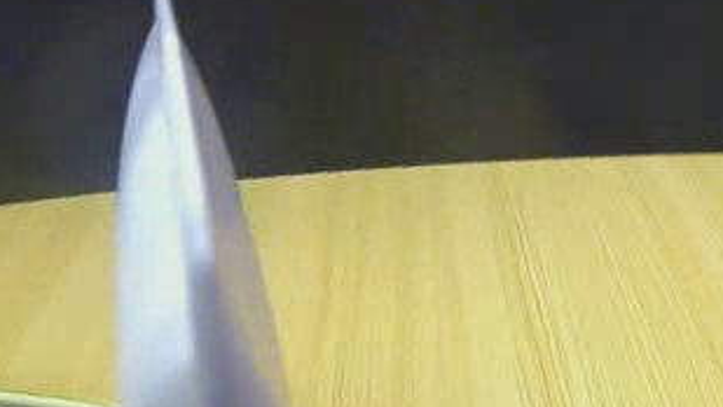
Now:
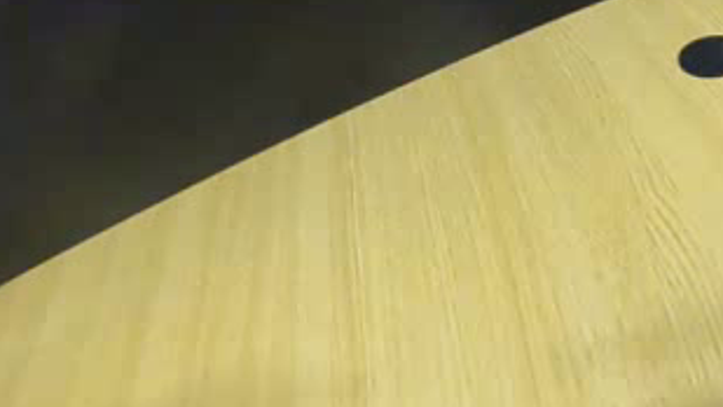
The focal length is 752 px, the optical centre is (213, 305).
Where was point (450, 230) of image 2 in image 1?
[644, 304]
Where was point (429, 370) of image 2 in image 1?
out of view
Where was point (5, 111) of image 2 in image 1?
[189, 2]
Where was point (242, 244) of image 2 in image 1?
[380, 248]
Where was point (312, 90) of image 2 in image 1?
[505, 121]
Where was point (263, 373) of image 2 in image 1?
[422, 394]
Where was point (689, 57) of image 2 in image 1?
out of view
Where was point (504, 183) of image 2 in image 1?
[695, 277]
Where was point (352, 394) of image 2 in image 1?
out of view
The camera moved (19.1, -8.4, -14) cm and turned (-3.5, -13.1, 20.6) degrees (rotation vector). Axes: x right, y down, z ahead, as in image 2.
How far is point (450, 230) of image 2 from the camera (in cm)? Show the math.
Match in image 1: (644, 304)
Lens distortion: too large to triangulate
Depth by eye ≈ 50.8 cm
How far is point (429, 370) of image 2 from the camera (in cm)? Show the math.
Match in image 1: out of view, so can't triangulate
Depth by eye ≈ 44.5 cm
